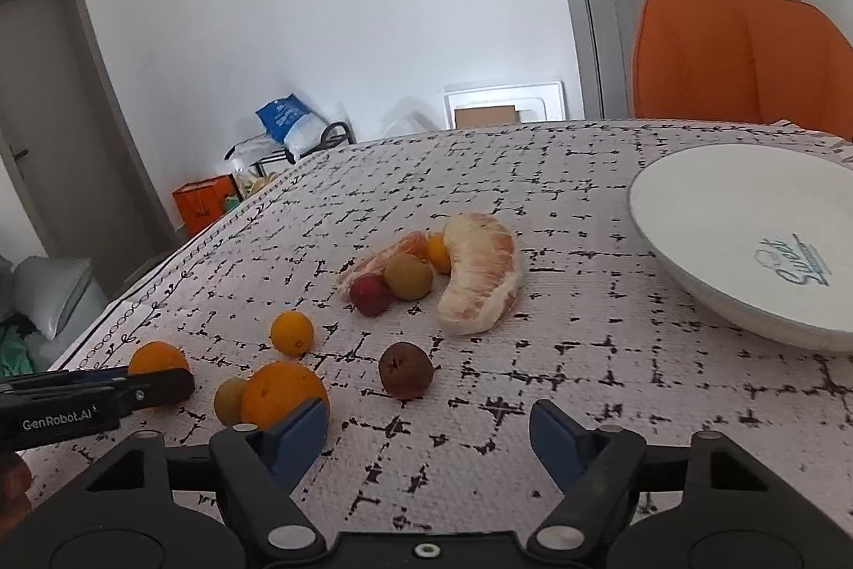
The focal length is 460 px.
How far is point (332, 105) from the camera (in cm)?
189.3
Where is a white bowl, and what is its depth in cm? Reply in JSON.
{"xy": [739, 235], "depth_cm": 23.4}
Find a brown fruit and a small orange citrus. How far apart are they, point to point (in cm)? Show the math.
Brown fruit: pixel (406, 369), depth ≈ 19.7 cm
Small orange citrus: pixel (292, 332), depth ≈ 24.3 cm
Gap across the image ≈ 6.6 cm
Depth gap = 24.3 − 19.7 = 4.6 cm
Distance = √(gap across the image² + depth gap²) = √(6.6² + 4.6²) = 8.0 cm
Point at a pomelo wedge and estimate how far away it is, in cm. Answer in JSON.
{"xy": [478, 271], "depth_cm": 23.8}
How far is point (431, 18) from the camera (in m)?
1.515
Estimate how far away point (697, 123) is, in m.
0.405
